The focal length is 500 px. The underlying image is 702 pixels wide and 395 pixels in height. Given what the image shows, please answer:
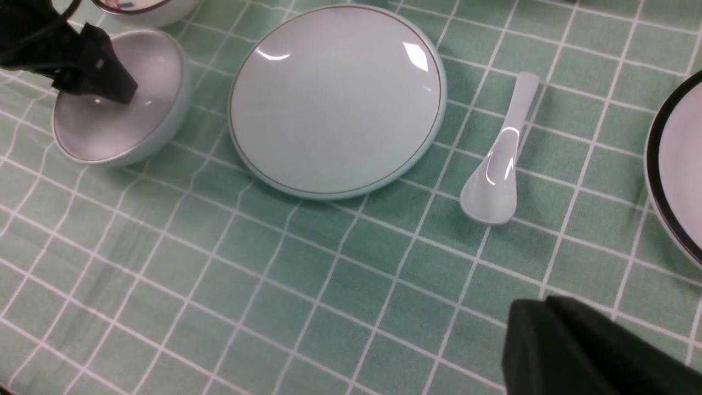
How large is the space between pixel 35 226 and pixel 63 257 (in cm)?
4.4

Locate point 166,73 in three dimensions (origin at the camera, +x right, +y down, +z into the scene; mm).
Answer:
(-176, -120, 451)

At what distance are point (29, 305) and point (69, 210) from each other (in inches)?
3.29

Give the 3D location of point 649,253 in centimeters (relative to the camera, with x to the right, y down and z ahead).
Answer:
(20.3, 3.3, 35.3)

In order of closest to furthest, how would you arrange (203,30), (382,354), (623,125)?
(382,354), (623,125), (203,30)

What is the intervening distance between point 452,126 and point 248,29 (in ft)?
0.721

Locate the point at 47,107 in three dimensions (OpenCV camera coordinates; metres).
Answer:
(-0.299, -0.094, 0.476)

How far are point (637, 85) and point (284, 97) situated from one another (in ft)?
0.939

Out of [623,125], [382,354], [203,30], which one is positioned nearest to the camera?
[382,354]

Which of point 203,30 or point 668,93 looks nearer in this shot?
point 668,93

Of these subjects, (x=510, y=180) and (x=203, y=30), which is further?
(x=203, y=30)

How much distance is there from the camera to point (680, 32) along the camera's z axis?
1.342 ft

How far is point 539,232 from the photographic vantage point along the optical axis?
369 millimetres

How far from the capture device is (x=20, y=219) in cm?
43.7

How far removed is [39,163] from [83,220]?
8.0 cm

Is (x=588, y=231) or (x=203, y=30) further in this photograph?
(x=203, y=30)

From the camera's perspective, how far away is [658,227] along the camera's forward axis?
0.358 meters

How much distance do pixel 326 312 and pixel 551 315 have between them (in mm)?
284

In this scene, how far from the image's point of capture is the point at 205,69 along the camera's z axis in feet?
1.527

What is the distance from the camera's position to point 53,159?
0.454 metres

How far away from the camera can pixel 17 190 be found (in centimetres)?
44.8

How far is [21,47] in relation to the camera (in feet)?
1.136

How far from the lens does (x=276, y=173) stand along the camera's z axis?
0.399 m
